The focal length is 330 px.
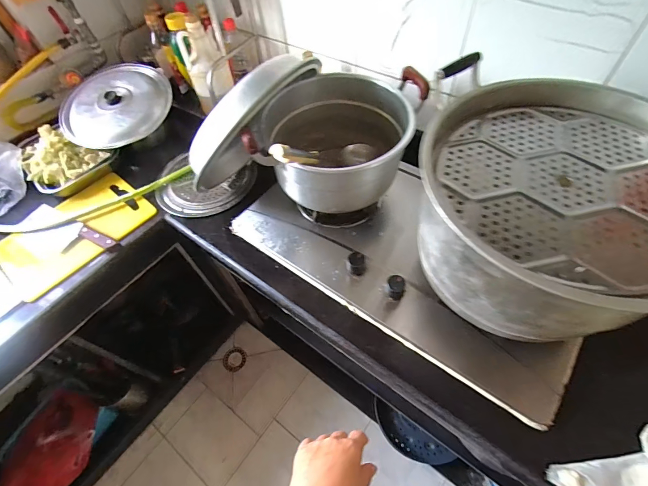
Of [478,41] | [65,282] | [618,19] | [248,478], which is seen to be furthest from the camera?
[248,478]

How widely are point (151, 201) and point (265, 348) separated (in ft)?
2.800

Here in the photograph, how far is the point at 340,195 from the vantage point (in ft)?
2.104

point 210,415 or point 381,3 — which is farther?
point 210,415

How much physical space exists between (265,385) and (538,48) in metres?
1.294

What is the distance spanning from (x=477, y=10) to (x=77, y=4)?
95.4 centimetres

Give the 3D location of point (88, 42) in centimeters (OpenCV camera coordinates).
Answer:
(-63.9, -54.5, 90.4)

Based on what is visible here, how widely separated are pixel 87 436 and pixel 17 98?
1026mm

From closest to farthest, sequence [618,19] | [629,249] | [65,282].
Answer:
[629,249], [618,19], [65,282]

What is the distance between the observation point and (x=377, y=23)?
0.714 meters

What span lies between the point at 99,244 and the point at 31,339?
0.251m

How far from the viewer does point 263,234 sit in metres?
0.766

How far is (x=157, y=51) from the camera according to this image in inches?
36.25

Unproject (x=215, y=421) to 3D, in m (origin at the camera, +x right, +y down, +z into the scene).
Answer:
(-0.408, 0.672, 1.252)

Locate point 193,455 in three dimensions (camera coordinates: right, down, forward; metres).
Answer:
(-0.471, 0.770, 1.203)

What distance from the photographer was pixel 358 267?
0.675 meters

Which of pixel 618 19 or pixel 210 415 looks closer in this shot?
pixel 618 19

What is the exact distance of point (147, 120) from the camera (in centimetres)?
88.2

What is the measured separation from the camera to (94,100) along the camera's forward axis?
86.7cm

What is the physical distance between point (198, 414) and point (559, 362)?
3.995ft

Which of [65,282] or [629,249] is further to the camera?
[65,282]

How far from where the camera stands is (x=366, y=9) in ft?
2.321

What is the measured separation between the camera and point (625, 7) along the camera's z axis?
1.536ft
